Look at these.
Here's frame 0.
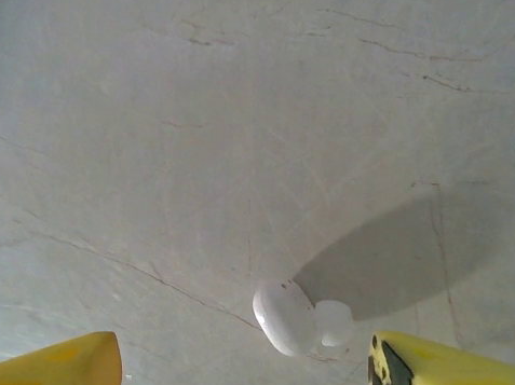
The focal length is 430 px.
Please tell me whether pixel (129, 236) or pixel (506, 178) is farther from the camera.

pixel (129, 236)

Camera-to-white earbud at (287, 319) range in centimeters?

approx. 12.2 cm

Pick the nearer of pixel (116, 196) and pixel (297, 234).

pixel (297, 234)

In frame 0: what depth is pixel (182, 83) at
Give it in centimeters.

approx. 13.5 cm

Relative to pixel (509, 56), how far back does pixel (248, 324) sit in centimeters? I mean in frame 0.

approx. 3.4 cm

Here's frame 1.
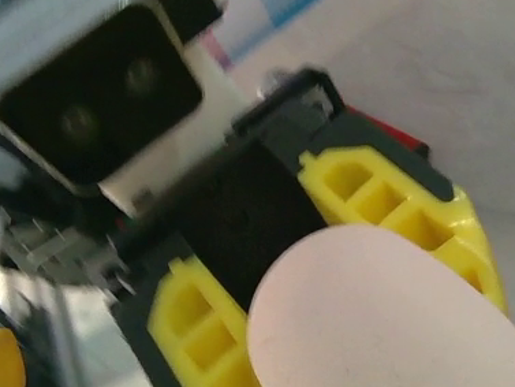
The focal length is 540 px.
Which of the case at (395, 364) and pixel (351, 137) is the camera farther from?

pixel (351, 137)

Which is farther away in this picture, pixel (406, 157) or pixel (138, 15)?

pixel (406, 157)

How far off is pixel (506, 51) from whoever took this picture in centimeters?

approx. 52.9 cm

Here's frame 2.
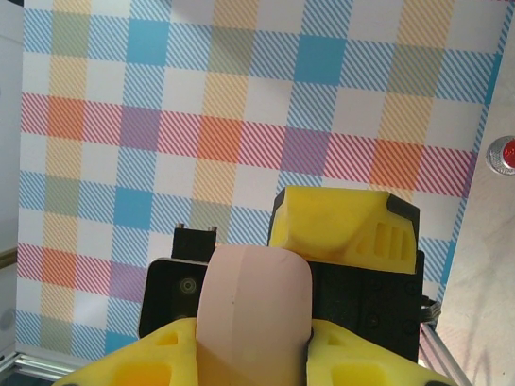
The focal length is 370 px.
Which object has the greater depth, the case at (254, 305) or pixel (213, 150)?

pixel (213, 150)

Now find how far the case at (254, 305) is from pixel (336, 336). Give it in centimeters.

approx. 1.9 cm

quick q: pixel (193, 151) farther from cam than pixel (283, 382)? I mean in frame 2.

yes

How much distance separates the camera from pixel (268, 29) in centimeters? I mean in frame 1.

approx. 80.6 cm

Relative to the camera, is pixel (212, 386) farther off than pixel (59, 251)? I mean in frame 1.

no

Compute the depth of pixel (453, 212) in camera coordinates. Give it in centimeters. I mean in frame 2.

approx. 71.8 cm

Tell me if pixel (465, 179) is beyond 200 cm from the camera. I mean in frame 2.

no

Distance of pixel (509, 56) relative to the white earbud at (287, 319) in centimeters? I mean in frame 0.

approx. 8.7 cm

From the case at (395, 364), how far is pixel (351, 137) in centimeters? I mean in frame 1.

approx. 6.6 cm

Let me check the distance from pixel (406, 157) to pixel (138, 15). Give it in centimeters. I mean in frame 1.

approx. 7.1 cm

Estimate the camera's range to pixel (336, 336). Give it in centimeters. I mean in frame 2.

approx. 7.9 cm

